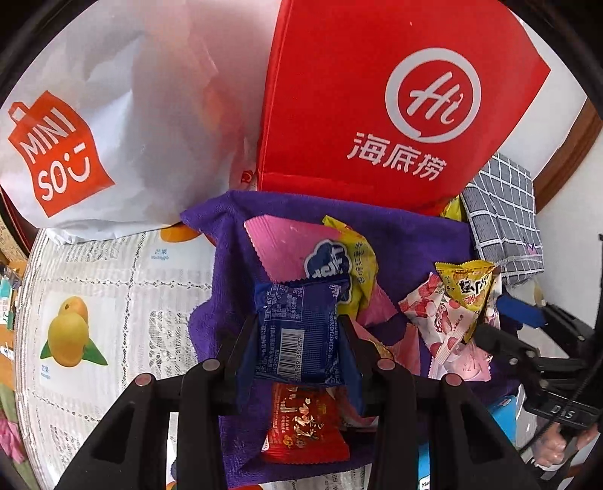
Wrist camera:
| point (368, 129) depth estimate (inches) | 5.6 |
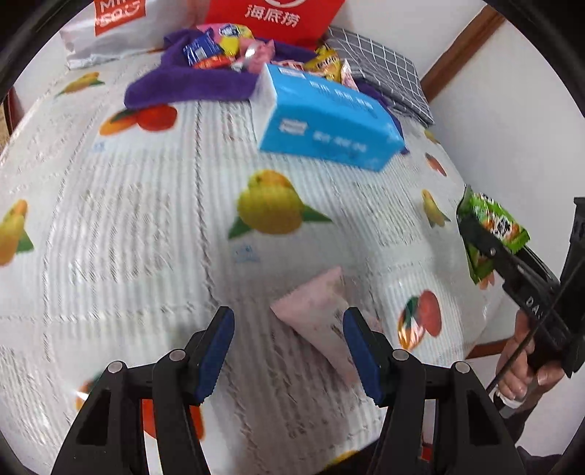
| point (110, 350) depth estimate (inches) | 3.5 |
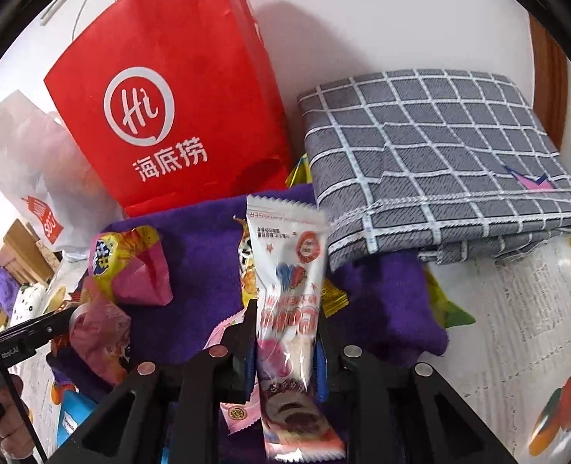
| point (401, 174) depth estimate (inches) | 6.1 |
